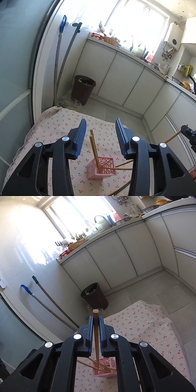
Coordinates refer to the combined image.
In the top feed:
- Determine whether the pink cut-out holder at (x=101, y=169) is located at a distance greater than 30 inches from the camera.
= Nope
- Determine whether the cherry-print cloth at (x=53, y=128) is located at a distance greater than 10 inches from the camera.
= Yep
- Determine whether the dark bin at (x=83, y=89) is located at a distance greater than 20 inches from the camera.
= Yep
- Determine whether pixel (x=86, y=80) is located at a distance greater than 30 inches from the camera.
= Yep
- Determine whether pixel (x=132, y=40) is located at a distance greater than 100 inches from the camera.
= Nope
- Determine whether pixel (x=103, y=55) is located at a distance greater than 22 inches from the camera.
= Yep
